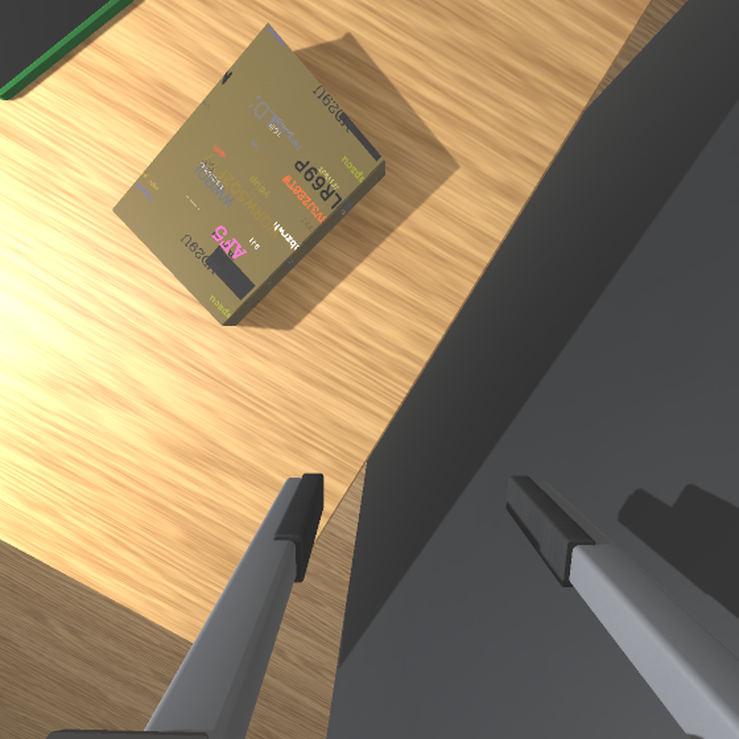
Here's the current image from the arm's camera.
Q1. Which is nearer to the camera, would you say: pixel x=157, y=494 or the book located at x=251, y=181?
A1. book located at x=251, y=181

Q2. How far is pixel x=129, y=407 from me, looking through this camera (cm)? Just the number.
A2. 28.3

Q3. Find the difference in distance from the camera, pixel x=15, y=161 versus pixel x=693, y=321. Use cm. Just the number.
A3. 6.6

